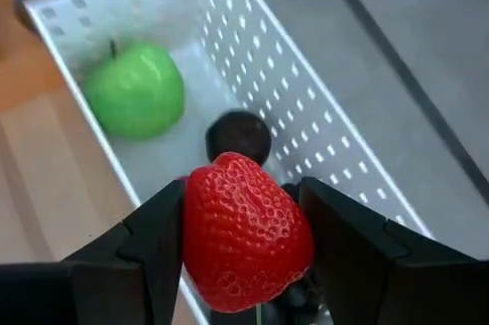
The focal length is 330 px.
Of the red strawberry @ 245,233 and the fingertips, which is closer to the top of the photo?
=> The fingertips are nearer the top of the photo than the red strawberry @ 245,233.
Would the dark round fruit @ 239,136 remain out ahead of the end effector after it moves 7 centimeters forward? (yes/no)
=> Yes.
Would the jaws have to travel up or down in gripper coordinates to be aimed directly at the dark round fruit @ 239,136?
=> Shift down.
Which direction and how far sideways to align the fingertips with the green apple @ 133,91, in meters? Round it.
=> Should be 0.07 meters to the left.
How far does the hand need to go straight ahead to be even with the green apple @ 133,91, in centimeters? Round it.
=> Estimated 14 centimeters.
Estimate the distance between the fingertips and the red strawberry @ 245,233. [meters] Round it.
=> 0.02 meters, roughly.
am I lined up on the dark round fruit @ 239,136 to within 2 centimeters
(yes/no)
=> No.
